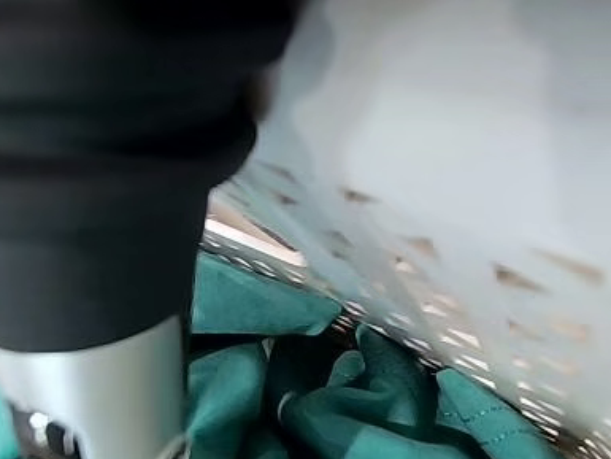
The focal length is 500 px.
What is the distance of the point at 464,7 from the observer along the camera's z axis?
5.1 cm

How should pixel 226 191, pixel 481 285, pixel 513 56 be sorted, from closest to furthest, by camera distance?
pixel 513 56 < pixel 481 285 < pixel 226 191

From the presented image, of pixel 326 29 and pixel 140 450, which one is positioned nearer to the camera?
pixel 326 29

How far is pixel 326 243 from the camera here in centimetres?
9.7

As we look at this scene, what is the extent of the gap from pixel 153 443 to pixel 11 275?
0.133 feet

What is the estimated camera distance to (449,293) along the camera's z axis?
86 millimetres

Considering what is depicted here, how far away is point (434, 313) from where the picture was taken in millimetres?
107

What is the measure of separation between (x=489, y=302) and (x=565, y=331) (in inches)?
0.48

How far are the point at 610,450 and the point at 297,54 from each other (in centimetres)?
11.8

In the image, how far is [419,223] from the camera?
2.36 inches

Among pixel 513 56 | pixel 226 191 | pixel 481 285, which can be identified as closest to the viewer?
pixel 513 56

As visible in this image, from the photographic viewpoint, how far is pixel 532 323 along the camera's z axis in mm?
73

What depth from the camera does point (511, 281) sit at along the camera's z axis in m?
0.059

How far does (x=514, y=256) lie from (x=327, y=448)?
10.0 cm

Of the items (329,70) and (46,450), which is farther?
(46,450)

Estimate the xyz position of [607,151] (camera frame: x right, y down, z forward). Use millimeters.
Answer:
(26, -7, 42)

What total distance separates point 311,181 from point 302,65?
0.050ft

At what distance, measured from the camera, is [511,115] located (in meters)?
0.047

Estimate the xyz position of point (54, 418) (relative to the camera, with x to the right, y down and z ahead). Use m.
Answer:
(-0.038, 0.029, 0.079)

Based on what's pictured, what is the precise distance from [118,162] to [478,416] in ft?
0.420

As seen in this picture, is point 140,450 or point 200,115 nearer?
point 200,115

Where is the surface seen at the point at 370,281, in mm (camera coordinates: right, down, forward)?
(15, 12, 112)

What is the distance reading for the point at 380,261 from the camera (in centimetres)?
8.9
